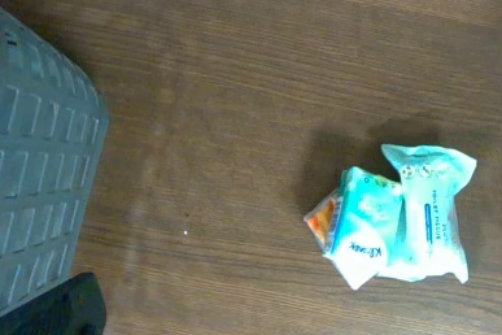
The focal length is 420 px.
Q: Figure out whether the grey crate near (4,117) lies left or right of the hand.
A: Going by the photo, left.
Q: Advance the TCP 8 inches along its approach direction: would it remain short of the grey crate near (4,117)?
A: no
